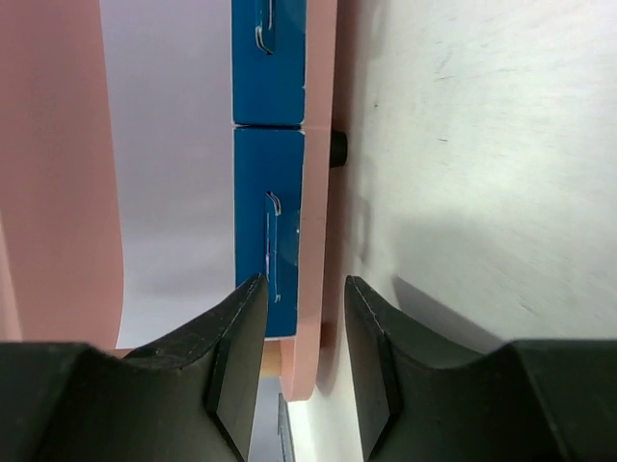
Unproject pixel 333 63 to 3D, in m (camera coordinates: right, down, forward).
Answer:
(0.013, -0.082, 0.185)

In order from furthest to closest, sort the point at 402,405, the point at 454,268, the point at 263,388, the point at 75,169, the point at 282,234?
the point at 263,388
the point at 75,169
the point at 282,234
the point at 454,268
the point at 402,405

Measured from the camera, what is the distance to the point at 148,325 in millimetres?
542

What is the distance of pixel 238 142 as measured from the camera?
0.18 meters

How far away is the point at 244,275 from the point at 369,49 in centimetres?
12.6

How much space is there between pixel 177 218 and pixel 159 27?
0.748ft

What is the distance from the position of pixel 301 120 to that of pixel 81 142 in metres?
0.19

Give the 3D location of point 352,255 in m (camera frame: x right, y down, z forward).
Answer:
(0.025, 0.014, 0.207)

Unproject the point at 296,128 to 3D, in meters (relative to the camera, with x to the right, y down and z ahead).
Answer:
(-0.005, -0.050, 0.186)

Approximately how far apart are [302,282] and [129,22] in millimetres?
385

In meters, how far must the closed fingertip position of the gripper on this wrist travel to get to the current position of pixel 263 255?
0.05

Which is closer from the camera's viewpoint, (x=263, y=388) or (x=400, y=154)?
(x=400, y=154)

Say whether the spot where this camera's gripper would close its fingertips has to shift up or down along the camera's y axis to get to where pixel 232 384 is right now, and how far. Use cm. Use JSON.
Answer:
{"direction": "down", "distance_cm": 1.9}

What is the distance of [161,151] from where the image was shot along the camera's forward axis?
0.47 metres

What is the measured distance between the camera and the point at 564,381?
0.102ft

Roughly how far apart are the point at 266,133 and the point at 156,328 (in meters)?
0.46

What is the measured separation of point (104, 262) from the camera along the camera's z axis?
1.066 ft

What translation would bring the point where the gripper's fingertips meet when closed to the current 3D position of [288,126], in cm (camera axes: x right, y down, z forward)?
(-0.6, -6.9, 3.4)

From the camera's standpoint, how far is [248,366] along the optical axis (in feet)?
0.37

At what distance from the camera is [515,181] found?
0.08 metres

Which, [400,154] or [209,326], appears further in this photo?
[400,154]

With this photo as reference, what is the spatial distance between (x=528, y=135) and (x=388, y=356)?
0.05m

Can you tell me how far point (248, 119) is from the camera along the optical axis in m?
0.18

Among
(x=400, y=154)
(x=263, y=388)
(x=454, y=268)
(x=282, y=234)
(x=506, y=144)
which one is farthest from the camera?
(x=263, y=388)

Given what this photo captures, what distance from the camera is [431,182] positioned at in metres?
0.12

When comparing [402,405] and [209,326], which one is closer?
[402,405]

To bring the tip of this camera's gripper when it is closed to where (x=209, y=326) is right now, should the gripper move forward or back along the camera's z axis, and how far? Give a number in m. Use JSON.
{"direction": "back", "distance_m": 0.058}
